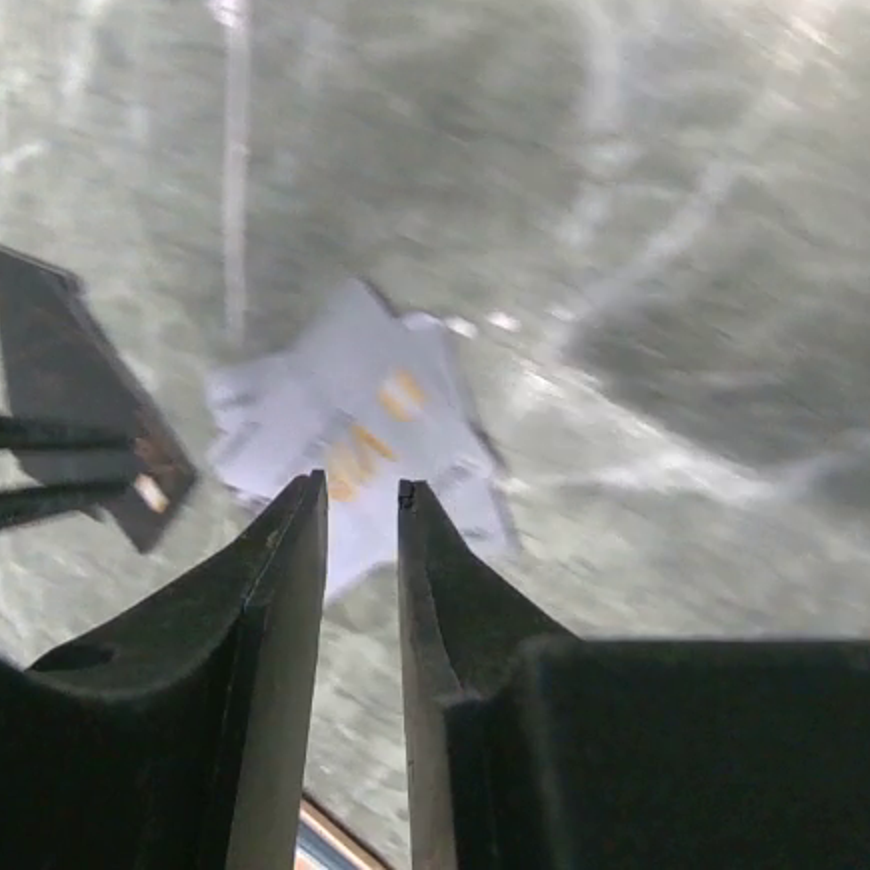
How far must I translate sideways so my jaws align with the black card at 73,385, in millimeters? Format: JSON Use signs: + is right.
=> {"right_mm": -100}
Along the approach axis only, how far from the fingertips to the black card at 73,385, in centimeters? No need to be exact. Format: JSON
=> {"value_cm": 10}
